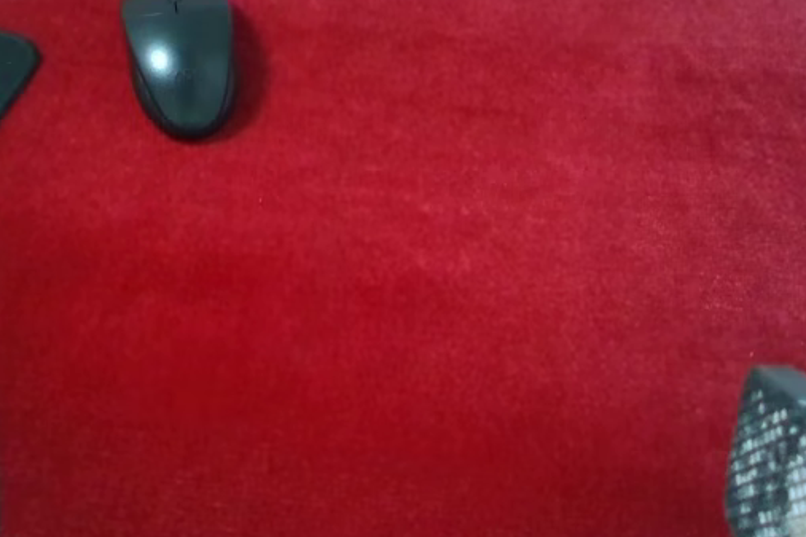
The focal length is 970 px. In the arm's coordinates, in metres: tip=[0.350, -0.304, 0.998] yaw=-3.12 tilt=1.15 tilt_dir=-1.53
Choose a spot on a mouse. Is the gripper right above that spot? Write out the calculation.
Mouse: pixel (179, 53)
Going straight down, the gripper lands: below the image
Error right in the image ≈ -0.073 m
Error up in the image ≈ 0.318 m
Image right, in the arm's axes = (cos(yaw), sin(yaw)) = (cos(-3.12), sin(-3.12)) = (-1.000, -0.022)
Image up, in the arm's axes = (-sin(yaw), cos(yaw)) = (0.022, -1.000)
Move = error right × image right + error up × image up = -0.073 × (-1.000, -0.022) + 0.318 × (0.022, -1.000) = (0.080, -0.316) m
Target = tip + move = (0.350, -0.304) + (0.080, -0.316) = (0.430, -0.620) m
Length of the move = √(0.080² + (-0.316)²) = 0.326 m
Lined up (within 0.02 m)? 0.326 ≥ 0.02, so no
